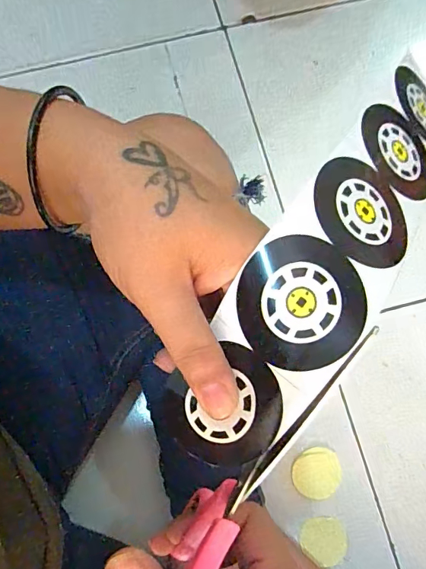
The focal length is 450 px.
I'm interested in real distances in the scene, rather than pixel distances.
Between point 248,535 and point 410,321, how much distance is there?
379 millimetres

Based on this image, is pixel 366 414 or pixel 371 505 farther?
pixel 366 414

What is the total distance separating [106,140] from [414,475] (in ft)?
1.505

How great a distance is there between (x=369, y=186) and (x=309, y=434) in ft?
1.125

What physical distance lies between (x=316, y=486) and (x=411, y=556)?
0.118 metres

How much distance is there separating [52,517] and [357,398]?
33.0 cm

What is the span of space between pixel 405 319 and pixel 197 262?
0.405 m

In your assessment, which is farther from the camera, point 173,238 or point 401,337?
point 401,337

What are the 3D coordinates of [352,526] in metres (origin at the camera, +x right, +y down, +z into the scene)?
(0.143, 0.248, 0.435)

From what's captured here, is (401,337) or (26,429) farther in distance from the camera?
(401,337)

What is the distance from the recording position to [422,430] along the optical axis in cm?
47.4

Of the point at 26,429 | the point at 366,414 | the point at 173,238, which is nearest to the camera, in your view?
the point at 173,238

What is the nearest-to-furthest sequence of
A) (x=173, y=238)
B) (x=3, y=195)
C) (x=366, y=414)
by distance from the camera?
(x=173, y=238)
(x=3, y=195)
(x=366, y=414)

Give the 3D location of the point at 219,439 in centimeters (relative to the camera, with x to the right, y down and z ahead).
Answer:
(0.2, 5.9, 16.4)

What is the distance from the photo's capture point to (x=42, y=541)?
277mm

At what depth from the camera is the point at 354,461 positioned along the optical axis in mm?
448

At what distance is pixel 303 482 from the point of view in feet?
1.464

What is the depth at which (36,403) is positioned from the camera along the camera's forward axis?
354 millimetres

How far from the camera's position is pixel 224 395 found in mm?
162

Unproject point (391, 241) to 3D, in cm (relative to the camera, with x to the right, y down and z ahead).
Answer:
(7.1, -1.6, 18.2)

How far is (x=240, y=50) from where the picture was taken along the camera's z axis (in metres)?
0.640

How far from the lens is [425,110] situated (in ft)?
0.807

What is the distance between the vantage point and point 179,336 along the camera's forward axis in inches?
6.38
